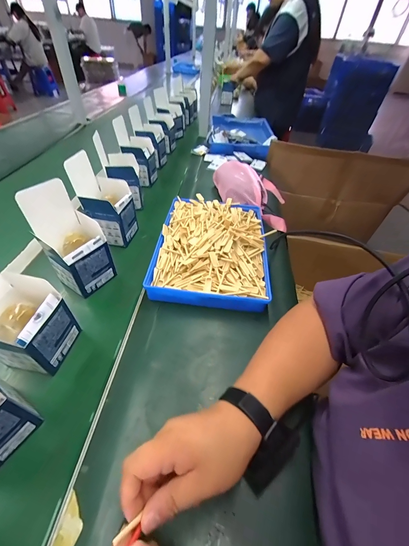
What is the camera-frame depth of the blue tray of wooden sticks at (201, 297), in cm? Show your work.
Opposite edges: (142, 283), (270, 283)
True span parallel to the image plane ≈ 28.6 cm
Apparent span = 270 - 142 = 128 px
Focal length ≈ 240 px
Distance from the camera = focal length · true span / apparent span = 240 · 28.6 / 128 = 53.6 cm
